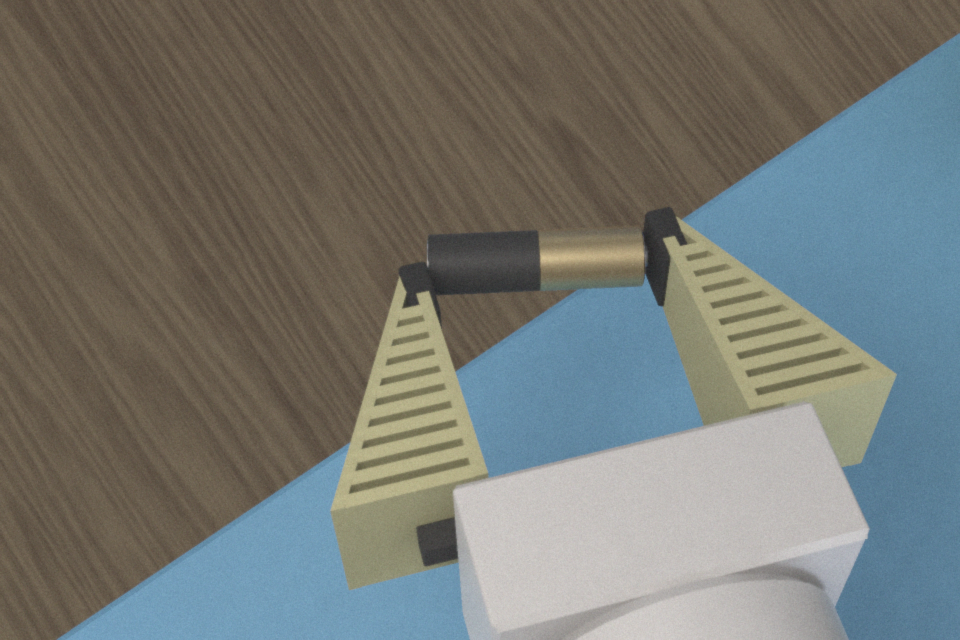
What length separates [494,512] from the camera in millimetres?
267

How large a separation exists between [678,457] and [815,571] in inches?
1.31

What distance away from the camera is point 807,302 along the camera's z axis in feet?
1.501

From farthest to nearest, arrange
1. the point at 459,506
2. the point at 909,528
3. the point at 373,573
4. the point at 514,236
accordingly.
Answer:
the point at 909,528
the point at 514,236
the point at 373,573
the point at 459,506

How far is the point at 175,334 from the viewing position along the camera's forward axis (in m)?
1.324

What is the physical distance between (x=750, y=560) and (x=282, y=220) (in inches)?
44.06

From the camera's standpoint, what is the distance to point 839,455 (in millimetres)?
320

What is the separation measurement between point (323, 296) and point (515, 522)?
1075 mm

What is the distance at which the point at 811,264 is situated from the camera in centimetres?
46.0

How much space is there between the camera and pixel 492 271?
1.084 ft

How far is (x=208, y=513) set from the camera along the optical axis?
1.286m

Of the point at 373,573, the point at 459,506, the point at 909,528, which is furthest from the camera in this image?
the point at 909,528

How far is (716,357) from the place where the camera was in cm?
30.7

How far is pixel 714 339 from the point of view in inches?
12.01

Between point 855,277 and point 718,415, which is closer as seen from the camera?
point 718,415

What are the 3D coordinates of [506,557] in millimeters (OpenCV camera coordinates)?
(5, 43, 262)

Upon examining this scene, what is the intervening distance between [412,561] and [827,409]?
9.3cm

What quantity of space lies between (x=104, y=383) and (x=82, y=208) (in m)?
0.170

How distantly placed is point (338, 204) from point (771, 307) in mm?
1062

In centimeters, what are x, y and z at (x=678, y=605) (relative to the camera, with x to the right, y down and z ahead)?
(3.5, 5.0, 25.4)

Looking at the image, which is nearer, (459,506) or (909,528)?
(459,506)

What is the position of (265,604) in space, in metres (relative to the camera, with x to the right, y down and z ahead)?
(-0.065, 0.087, 0.440)

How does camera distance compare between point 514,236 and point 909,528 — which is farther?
point 909,528
